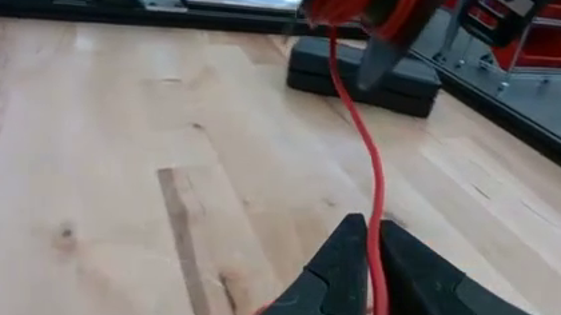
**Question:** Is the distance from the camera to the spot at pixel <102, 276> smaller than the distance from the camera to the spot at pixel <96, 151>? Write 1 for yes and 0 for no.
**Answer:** 1

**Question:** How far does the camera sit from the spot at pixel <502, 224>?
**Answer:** 11.5 inches

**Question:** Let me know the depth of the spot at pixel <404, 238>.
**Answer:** 3.5 inches

